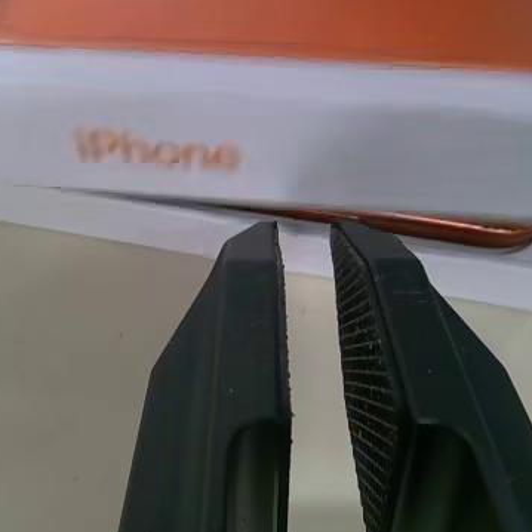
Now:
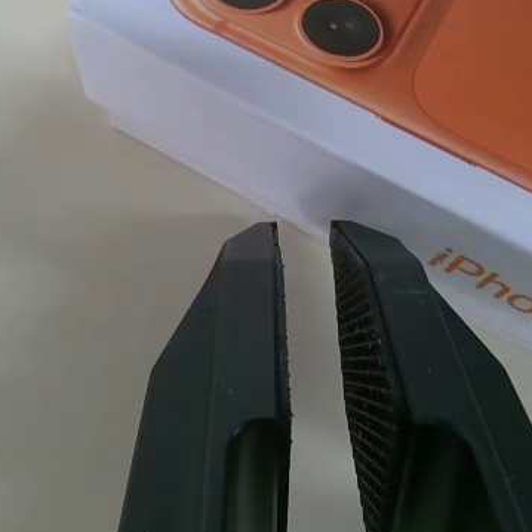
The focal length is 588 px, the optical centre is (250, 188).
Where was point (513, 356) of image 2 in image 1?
hidden
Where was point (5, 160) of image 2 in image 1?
out of view
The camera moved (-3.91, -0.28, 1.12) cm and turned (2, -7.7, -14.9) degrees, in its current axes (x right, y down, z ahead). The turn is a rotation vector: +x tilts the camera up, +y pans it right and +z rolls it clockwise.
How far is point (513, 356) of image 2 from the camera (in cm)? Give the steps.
Match in image 1: hidden, so can't triangulate
Depth by eye ≈ 11.9 cm
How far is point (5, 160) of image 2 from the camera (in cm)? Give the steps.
Match in image 1: out of view, so can't triangulate
Depth by eye ≈ 12.9 cm
